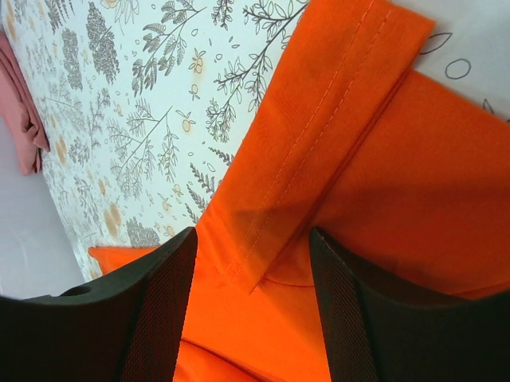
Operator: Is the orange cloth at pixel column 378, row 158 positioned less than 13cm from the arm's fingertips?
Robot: Yes.
